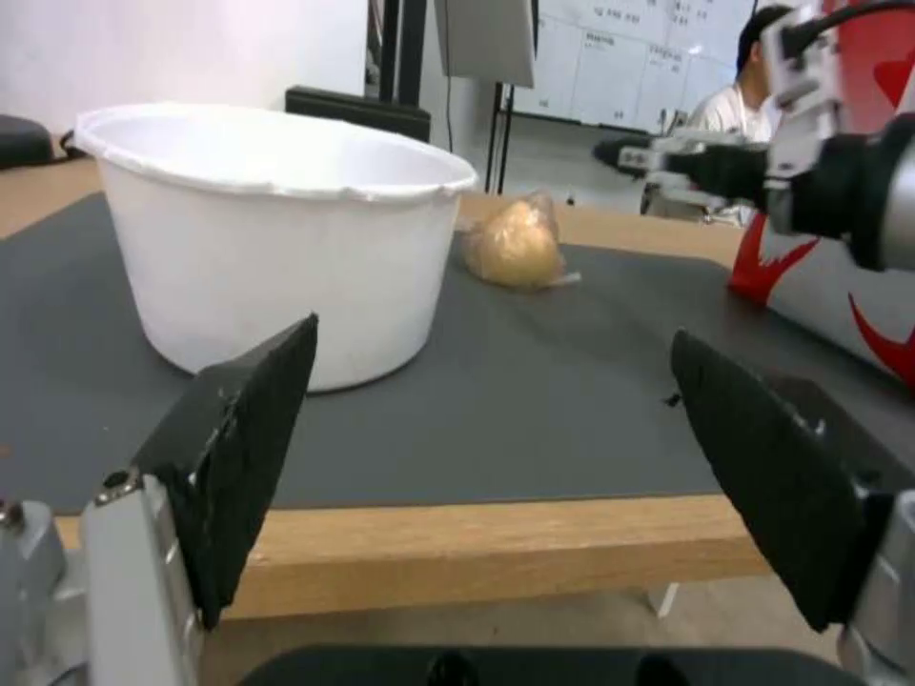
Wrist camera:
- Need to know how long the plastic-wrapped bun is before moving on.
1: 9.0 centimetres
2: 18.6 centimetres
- 1
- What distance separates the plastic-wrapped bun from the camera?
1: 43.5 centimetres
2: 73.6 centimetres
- 1
